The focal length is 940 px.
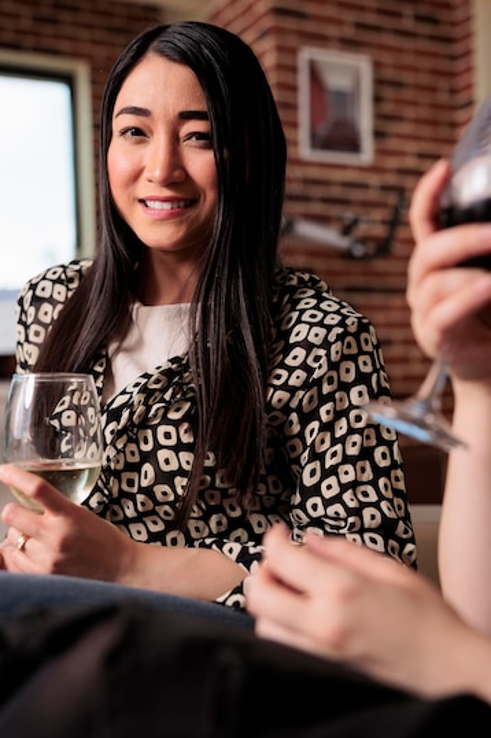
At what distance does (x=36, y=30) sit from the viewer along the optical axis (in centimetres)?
514

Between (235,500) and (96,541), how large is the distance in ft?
1.00

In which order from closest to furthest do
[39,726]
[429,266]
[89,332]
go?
[39,726] → [429,266] → [89,332]

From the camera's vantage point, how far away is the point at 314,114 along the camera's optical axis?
14.2ft

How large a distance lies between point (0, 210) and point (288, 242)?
1790 mm

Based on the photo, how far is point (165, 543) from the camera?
4.38 feet

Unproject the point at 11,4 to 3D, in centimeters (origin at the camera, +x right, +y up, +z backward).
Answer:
(-125, 195, -506)

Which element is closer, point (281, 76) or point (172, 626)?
point (172, 626)

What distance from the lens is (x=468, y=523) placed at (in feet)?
2.72

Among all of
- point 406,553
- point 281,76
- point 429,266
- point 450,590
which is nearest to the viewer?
point 429,266

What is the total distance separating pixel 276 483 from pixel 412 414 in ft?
2.11

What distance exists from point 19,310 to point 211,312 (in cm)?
41

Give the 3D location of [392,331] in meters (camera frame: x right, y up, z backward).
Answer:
(0.70, 0.18, -4.48)

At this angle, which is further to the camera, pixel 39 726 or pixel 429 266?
pixel 429 266

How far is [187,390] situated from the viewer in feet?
4.48

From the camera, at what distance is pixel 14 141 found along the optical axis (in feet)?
16.9

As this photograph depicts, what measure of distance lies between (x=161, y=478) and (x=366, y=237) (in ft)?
10.8

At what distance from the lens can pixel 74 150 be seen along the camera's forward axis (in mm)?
5338

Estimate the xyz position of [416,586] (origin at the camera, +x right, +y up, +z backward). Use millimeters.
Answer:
(115, -146, -634)

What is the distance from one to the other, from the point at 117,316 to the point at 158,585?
50cm

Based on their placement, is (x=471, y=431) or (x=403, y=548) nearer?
(x=471, y=431)

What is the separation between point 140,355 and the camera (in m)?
1.48

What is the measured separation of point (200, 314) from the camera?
1.42m
